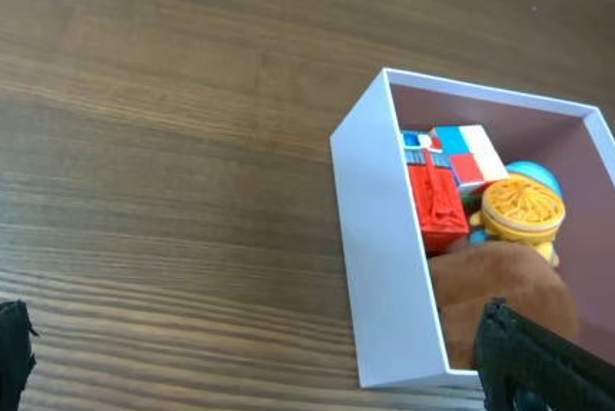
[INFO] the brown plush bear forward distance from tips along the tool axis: 15.4 cm
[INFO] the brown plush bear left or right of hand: right
